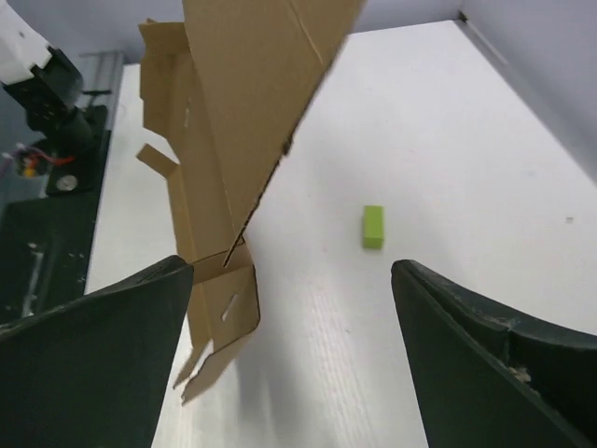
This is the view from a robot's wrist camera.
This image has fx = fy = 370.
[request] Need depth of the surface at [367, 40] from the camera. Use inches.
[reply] about 29.4 inches
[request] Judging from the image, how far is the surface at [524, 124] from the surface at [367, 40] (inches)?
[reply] about 13.7 inches
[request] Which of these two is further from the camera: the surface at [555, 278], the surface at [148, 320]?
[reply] the surface at [555, 278]
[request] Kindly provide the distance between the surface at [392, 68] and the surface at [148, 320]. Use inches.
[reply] about 27.4 inches
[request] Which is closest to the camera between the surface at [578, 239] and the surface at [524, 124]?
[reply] the surface at [578, 239]
